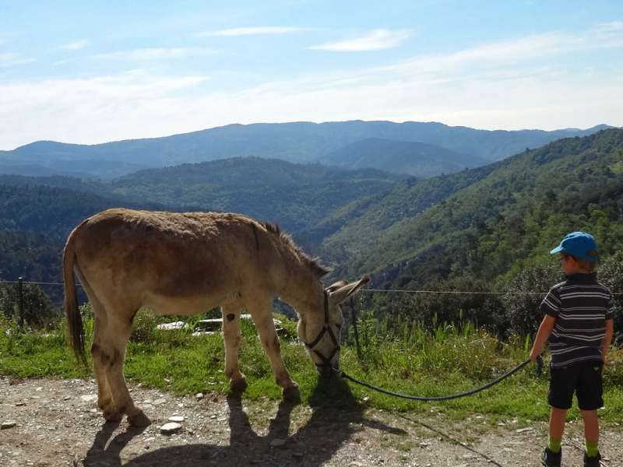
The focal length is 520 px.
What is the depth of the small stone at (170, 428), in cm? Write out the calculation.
Edge pixels: (159, 430), (182, 425)
True size: about 24.7 cm
Size in pixels = sqrt((182 - 159)^2 + (430 - 425)^2) = 24 px
Depth = focal length * true size / size in pixels = 520 * 24.7 / 24 = 535.2 cm
